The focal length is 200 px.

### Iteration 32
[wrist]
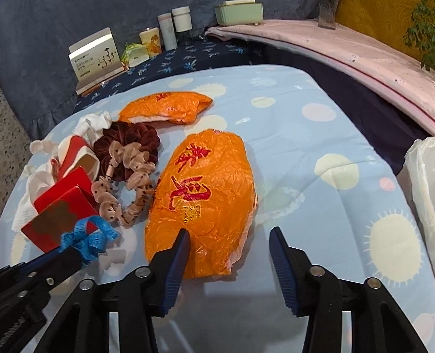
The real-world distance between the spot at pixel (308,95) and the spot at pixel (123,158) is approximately 27 centimeters.

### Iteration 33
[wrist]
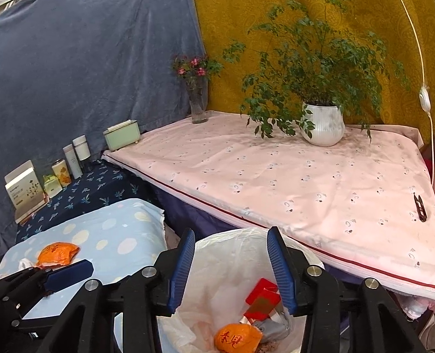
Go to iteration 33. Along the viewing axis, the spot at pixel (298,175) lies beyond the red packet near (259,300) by 11 centimeters.
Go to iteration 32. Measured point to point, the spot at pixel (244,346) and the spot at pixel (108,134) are 23 centimeters apart.

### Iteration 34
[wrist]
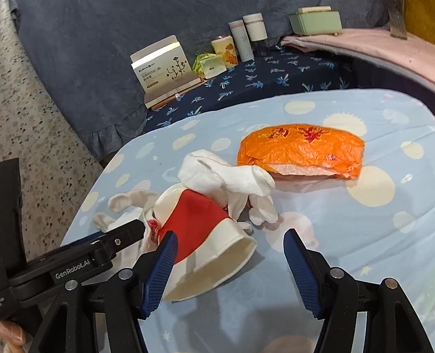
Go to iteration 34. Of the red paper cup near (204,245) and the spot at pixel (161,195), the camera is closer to the red paper cup near (204,245).
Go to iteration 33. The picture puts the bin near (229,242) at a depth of 35 centimeters.
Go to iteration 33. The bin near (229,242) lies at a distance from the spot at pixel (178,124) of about 96 centimeters.
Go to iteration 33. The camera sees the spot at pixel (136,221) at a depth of 46 centimeters.
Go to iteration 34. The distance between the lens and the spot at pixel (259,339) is 10 centimeters.
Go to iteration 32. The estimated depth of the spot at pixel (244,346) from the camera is 9 centimeters.
